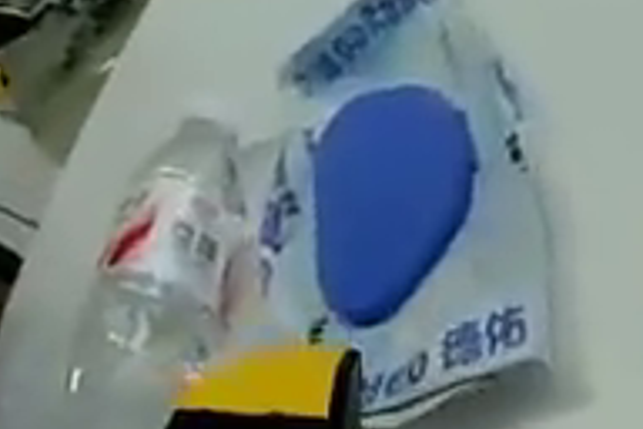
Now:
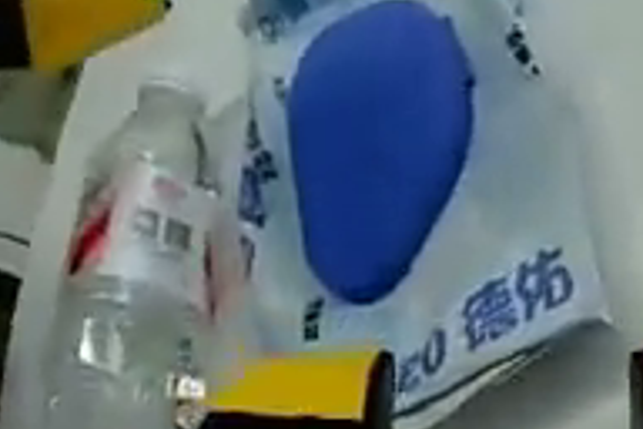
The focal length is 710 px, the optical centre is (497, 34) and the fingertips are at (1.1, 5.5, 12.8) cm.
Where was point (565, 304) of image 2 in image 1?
[519, 346]
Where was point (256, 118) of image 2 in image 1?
[284, 161]
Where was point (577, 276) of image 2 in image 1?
[531, 327]
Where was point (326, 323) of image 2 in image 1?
[329, 338]
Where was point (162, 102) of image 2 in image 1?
[202, 132]
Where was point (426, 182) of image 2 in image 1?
[427, 239]
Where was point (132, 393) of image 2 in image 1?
[148, 374]
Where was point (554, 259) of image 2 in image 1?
[516, 313]
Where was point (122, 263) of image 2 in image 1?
[156, 263]
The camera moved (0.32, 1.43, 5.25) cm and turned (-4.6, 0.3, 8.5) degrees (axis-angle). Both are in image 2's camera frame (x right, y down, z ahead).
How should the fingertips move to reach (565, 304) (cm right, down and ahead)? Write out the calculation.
Match in image 1: (519, 346)
Lens distortion: too large to triangulate
Depth ≈ 13.1 cm
Right of the camera ≈ 1.3 cm
Down from the camera ≈ 5.3 cm
Offset = (right, down, depth) − fingertips = (1.3, 5.3, 13.1) − (1.1, 5.5, 12.8) = (0.2, -0.2, 0.3) cm
Between the fingers? yes
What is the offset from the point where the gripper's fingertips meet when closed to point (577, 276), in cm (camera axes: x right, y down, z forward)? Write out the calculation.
Match in image 1: (531, 327)
Lens distortion: too large to triangulate
Depth ≈ 13.4 cm
Right of the camera ≈ 1.6 cm
Down from the camera ≈ 4.8 cm
Offset = (right, down, depth) − fingertips = (1.6, 4.8, 13.4) − (1.1, 5.5, 12.8) = (0.5, -0.7, 0.6) cm
Between the fingers? maybe
